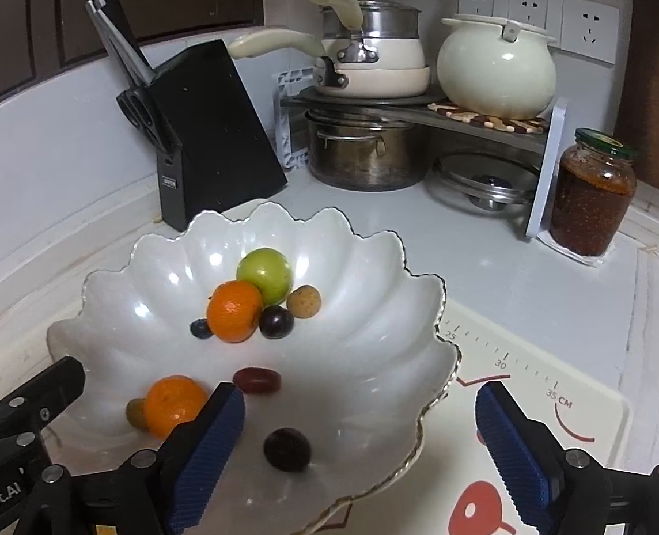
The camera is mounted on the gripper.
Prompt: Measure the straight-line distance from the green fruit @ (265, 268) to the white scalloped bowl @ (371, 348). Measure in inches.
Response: 4.1 inches

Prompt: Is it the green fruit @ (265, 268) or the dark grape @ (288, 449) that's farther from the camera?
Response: the green fruit

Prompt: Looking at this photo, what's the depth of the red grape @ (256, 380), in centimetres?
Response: 22.7 centimetres

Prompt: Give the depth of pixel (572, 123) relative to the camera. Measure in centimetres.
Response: 40.7 centimetres

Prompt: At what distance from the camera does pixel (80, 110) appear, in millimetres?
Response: 343 millimetres

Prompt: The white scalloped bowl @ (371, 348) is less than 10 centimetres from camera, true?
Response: no

